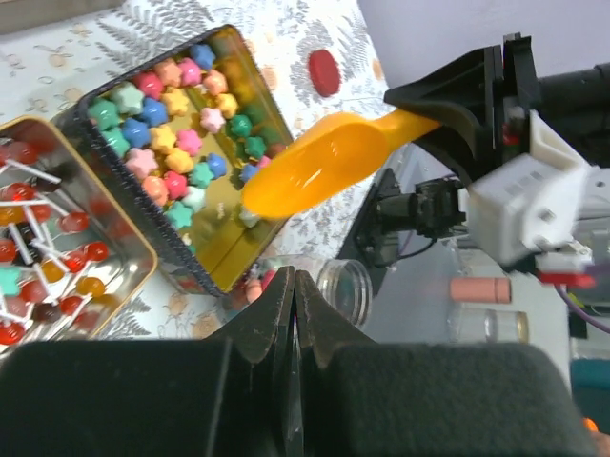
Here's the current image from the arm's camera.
nearest pick (the spot at pixel (385, 27), the spot at pixel (335, 178)):
spot at pixel (335, 178)
closest to lens, the spot at pixel (71, 97) or the spot at pixel (170, 326):
spot at pixel (71, 97)
the spot at pixel (145, 88) depth estimate (centimeters):
28.9
more remote of the spot at pixel (373, 195) and the spot at pixel (502, 307):
spot at pixel (502, 307)
point-to-point distance the spot at pixel (385, 27)–the spot at pixel (335, 178) (centimeters):
54.9
Distance (the spot at pixel (71, 97), the spot at pixel (170, 326)) (centimeters):
18.8
